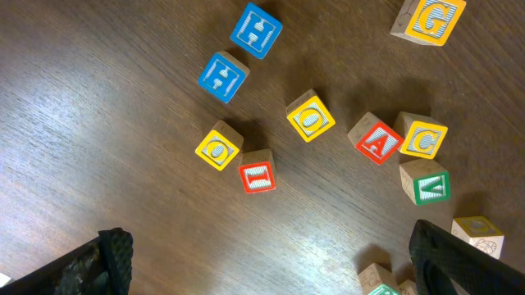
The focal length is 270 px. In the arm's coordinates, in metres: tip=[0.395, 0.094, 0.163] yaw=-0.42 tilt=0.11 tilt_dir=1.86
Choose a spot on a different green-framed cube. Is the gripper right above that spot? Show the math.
Different green-framed cube: at (425, 179)
Where the gripper would land: (275, 118)
Error right in the picture ≈ 0.135 m
Error up in the picture ≈ -0.043 m
Picture right, in the arm's axes = (cos(yaw), sin(yaw)) = (cos(-0.42), sin(-0.42)) = (0.913, -0.408)
Picture up, in the arm's axes = (-sin(yaw), cos(yaw)) = (0.408, 0.913)
Move = error right × picture right + error up × picture up = 0.135 × (0.913, -0.408) + (-0.043) × (0.408, 0.913) = (0.106, -0.094) m
Goal = tip + move = (0.395, 0.094) + (0.106, -0.094) = (0.501, 0.000) m
Length of the move = √(0.106² + (-0.094)²) = 0.142 m
Lined up (within 0.02 m)? 0.142 ≥ 0.02, so no
